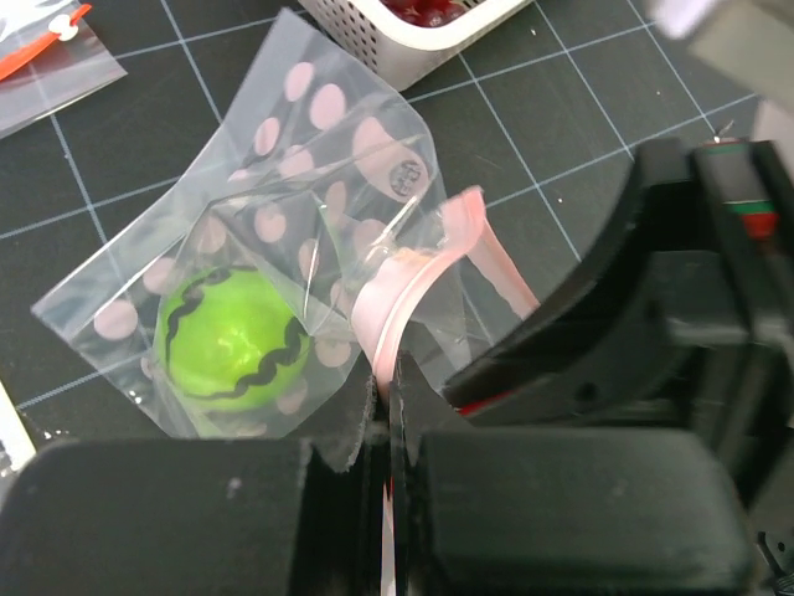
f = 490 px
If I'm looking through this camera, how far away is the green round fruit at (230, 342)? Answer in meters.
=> Around 0.309 m.
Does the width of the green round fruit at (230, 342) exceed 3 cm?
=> yes
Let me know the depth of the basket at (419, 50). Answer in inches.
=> I'd estimate 11.4 in.
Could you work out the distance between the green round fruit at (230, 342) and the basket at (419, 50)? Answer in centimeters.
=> Around 21.4 cm, point to point.
